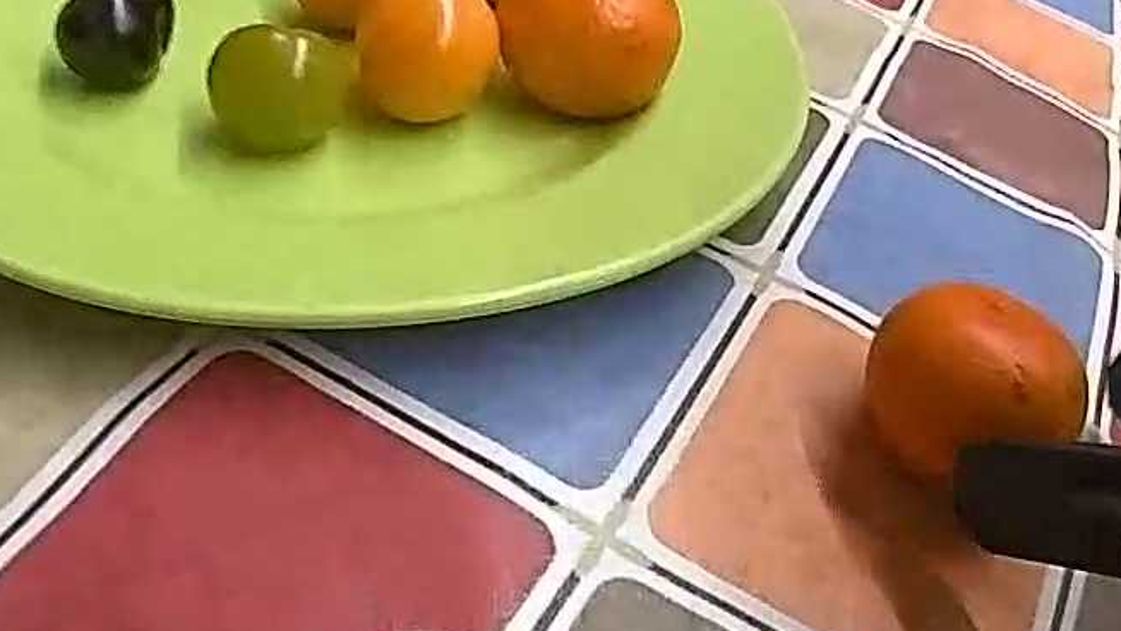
### Which side of the larger orange at x=588, y=30 needs a block so the green tomato at x=275, y=84 can't slide sideways into it, left or right, from the camera's view?
left

### Looking from the camera, on which side of the green tomato at x=275, y=84 would you fail to find the larger orange at x=588, y=30, right or left?
left

